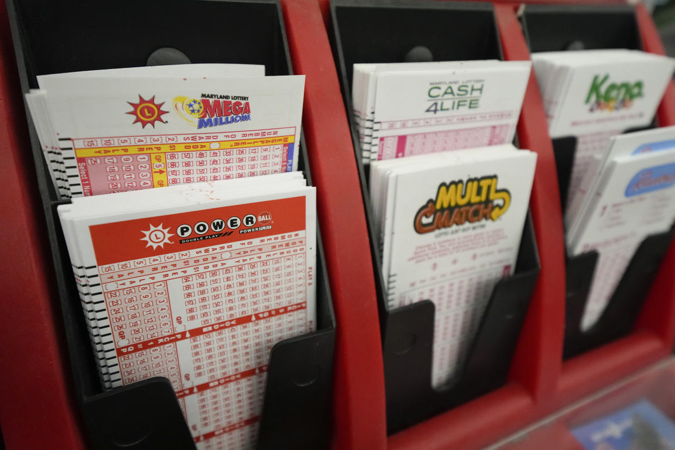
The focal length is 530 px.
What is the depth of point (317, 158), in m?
0.192
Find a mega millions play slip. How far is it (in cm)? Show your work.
Pixel: (166, 125)
Edges: (36, 131), (300, 119)
Apparent size = sqrt((300 - 36)^2 + (131 - 119)^2) = 264 px
Physical size: about 8.5 cm
Distance from the camera = focal length * physical size / apparent size = 530 * 8.5 / 264 = 17.1 cm
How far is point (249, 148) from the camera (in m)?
0.184
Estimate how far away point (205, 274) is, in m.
0.178
